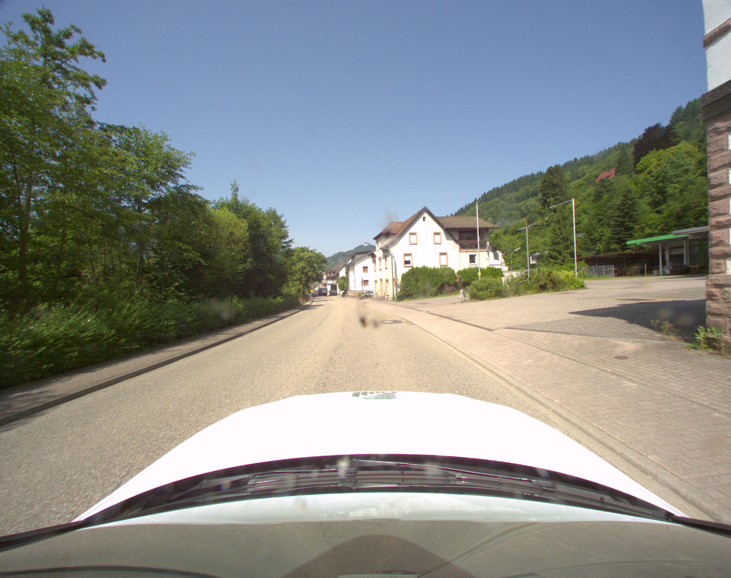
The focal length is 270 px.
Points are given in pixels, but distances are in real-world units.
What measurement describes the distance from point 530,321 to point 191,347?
10.6 metres

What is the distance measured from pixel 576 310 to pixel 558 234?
6876cm

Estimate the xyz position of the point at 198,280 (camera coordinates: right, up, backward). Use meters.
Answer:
(-9.21, 0.34, -14.64)

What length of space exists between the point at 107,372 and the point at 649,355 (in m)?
10.2

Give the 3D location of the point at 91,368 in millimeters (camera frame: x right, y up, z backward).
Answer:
(-6194, -1784, -6076)

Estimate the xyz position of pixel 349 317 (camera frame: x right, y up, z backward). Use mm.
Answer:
(-1189, -1673, -15382)

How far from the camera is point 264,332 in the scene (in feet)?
37.0

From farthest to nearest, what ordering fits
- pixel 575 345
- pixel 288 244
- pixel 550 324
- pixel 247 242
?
pixel 288 244
pixel 247 242
pixel 550 324
pixel 575 345

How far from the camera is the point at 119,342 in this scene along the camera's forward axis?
695 centimetres

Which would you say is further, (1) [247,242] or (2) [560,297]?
(1) [247,242]

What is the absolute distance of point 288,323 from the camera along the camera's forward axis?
14548 mm

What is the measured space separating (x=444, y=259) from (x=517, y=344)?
3151cm

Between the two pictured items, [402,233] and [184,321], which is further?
[402,233]

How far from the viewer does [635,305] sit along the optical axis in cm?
955

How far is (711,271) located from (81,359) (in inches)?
475

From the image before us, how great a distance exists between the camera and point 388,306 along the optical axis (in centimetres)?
2377

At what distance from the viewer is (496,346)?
6.47 meters

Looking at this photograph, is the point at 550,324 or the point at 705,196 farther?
the point at 550,324

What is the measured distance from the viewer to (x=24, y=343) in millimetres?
5060

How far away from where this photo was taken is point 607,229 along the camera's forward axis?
6049 centimetres

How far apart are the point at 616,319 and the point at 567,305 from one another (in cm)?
412

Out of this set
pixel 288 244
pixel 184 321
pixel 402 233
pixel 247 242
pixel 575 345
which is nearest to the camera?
pixel 575 345

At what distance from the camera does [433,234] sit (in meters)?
36.3
